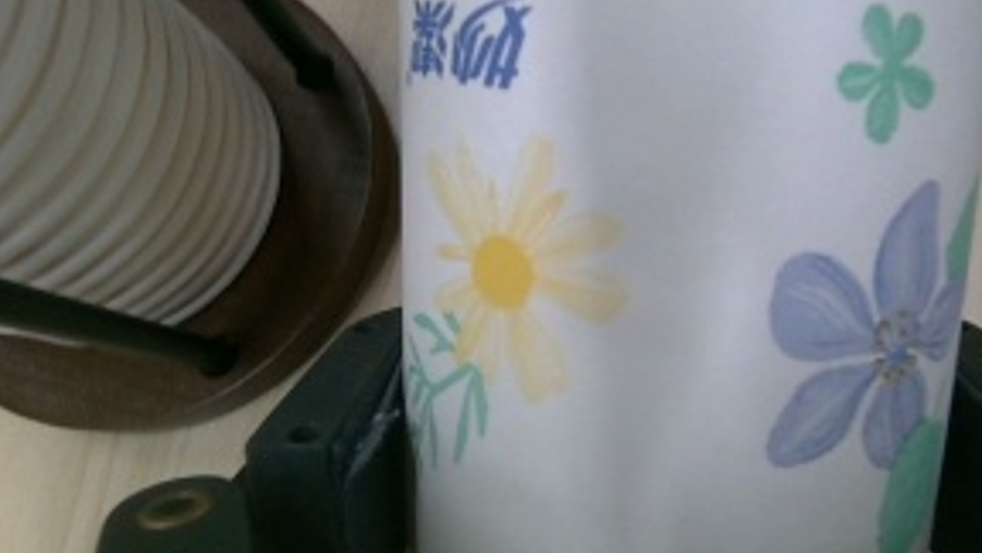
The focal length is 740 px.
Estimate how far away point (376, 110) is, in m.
0.166
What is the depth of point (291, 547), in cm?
6.6
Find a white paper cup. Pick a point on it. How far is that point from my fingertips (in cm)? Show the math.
Where the fingertips would meet: at (646, 356), depth ≈ 11.4 cm
White paper cup: at (697, 83), depth ≈ 4.6 cm
Ahead = object depth - fingertip depth = 4.6 - 11.4 = -6.8 cm
Right of the fingertips ≈ -0.2 cm
Down from the fingertips ≈ -2.1 cm
Total distance = √(ahead² + right² + down²) = √((-6.8)² + (-0.2)² + (-2.1)²) = 7.1 cm
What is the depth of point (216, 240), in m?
0.142
